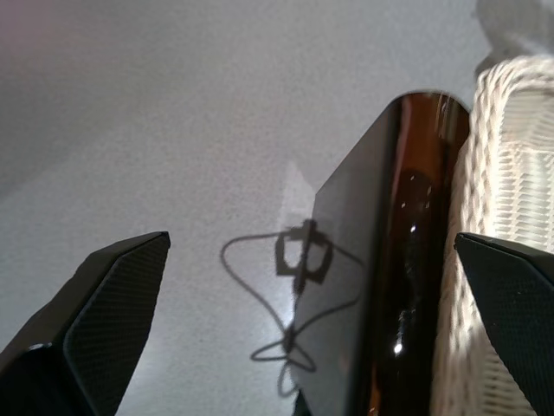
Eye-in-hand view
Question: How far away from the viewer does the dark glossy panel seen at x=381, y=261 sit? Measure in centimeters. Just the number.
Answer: 25.0

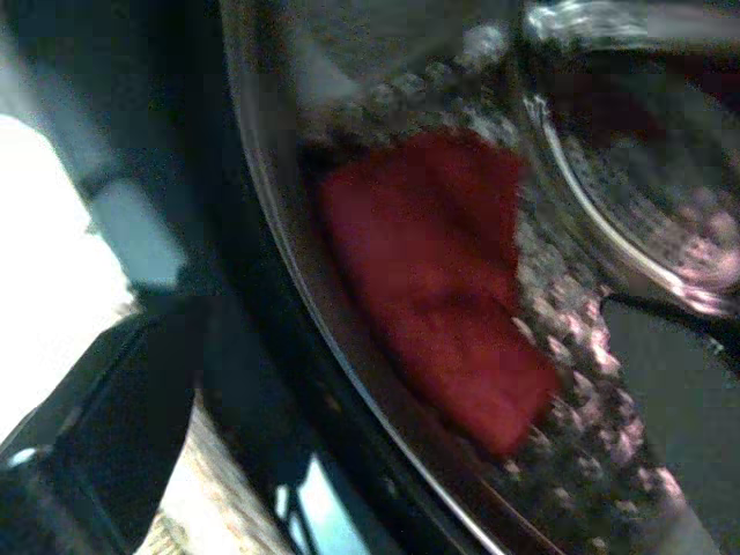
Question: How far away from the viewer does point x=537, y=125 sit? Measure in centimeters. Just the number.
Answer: 31.0

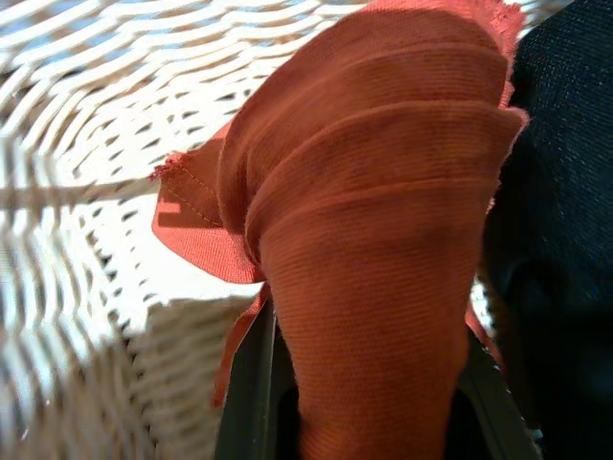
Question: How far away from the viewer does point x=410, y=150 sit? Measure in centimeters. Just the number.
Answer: 6.2

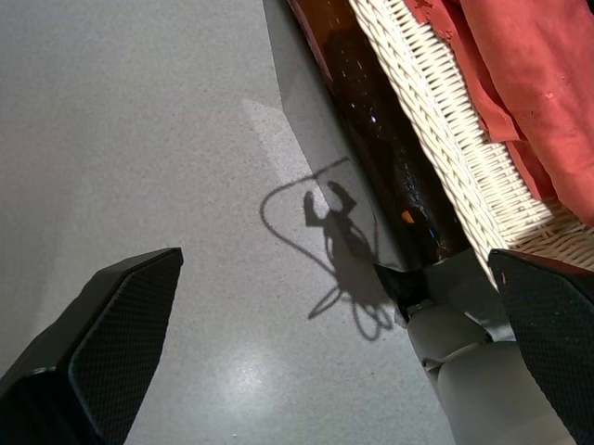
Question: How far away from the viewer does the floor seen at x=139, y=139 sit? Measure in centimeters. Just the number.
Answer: 63.9

